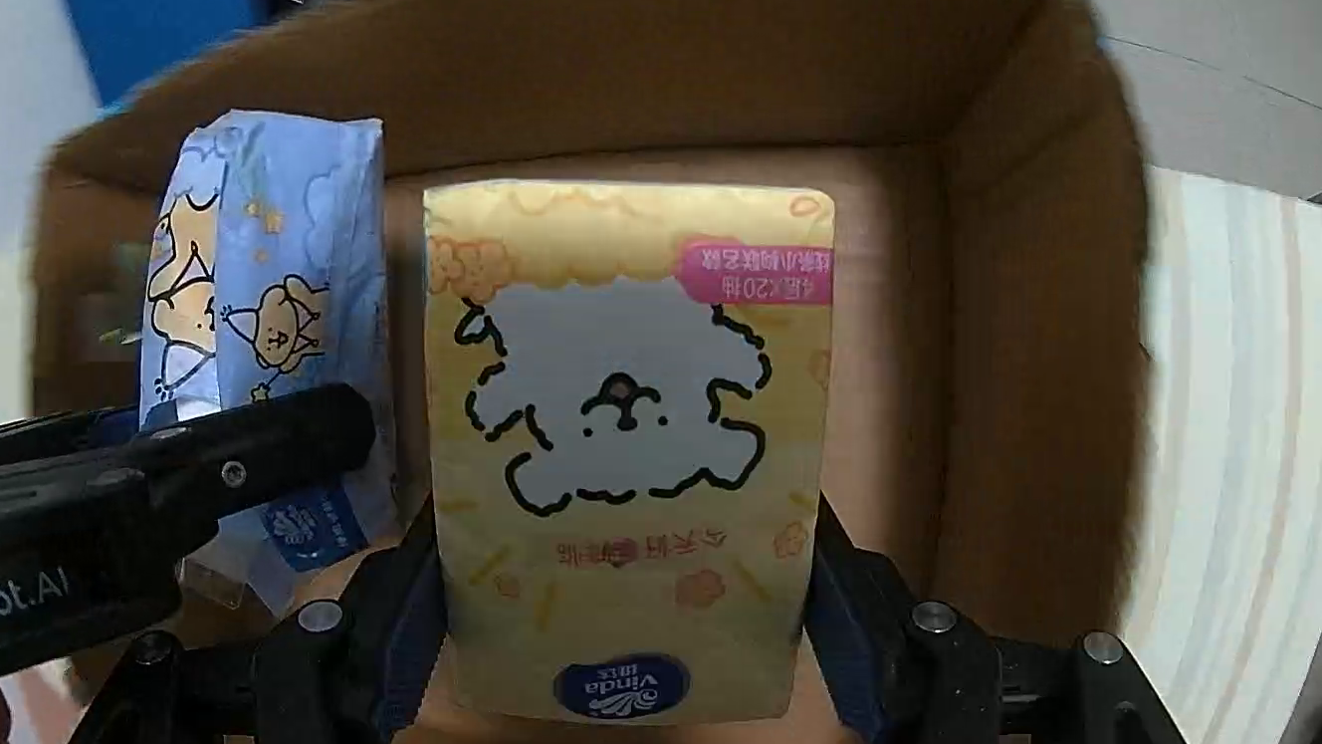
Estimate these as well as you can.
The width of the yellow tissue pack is 6 centimeters.
